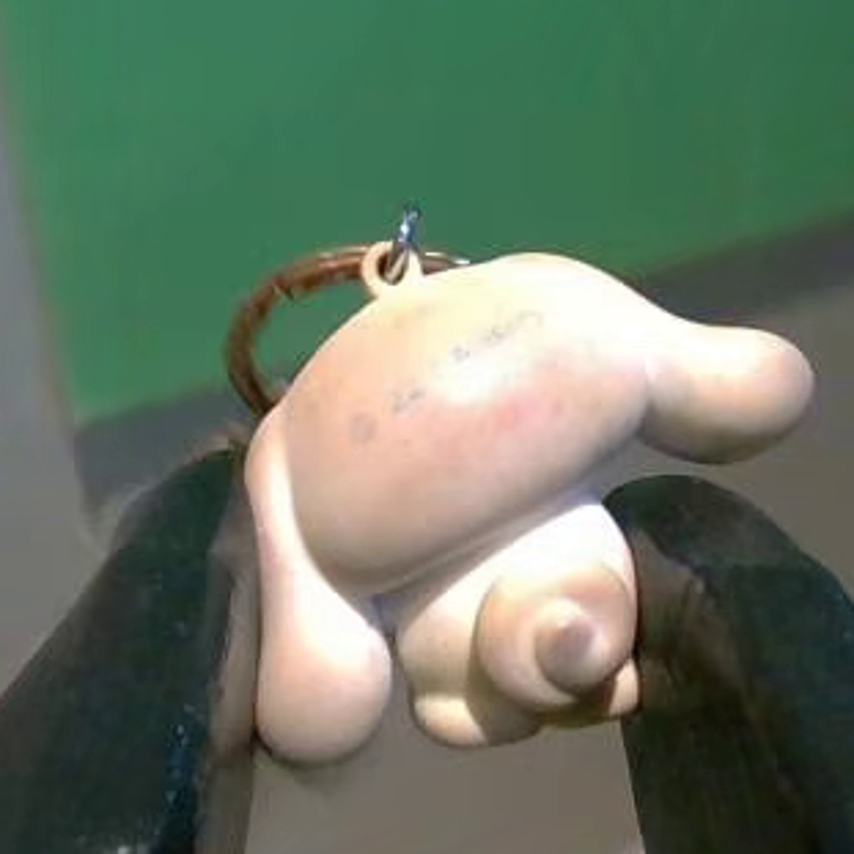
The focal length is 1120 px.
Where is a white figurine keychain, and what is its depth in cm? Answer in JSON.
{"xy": [432, 465], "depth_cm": 8.2}
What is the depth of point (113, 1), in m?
0.33
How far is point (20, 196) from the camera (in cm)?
35.0
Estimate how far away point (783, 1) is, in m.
0.46
